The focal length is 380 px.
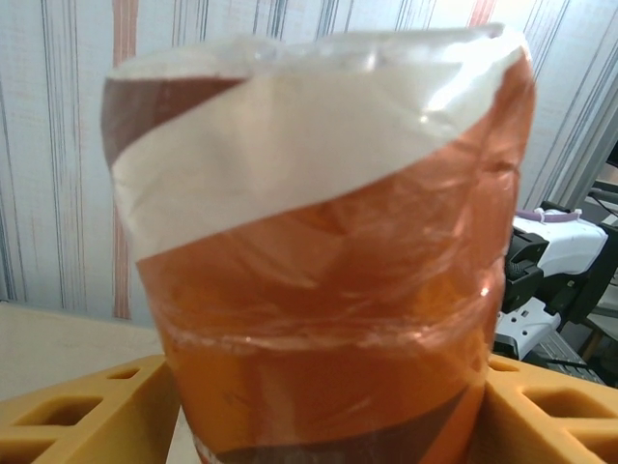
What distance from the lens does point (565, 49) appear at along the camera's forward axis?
60.6 cm

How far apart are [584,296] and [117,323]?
2.386ft

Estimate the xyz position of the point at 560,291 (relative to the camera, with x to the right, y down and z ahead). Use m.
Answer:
(0.285, 0.069, 0.415)

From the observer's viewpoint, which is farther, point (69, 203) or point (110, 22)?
point (69, 203)

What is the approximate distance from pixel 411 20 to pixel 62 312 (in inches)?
30.83

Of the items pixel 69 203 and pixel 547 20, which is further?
pixel 69 203

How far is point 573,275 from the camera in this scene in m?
0.402

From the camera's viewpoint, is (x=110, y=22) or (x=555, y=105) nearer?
(x=110, y=22)

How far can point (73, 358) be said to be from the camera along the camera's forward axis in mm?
609

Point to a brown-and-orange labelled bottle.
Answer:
(319, 243)

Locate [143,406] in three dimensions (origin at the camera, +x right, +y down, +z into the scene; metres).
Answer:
(-0.033, 0.036, 0.076)

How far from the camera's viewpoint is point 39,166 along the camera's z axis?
649 mm

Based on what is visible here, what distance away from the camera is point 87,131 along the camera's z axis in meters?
0.627

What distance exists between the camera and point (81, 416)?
7.2 centimetres

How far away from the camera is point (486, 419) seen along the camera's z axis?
2.82 inches

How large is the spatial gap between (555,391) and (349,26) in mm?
603

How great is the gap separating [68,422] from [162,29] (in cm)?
62.5

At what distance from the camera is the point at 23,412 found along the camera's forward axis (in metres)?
0.065
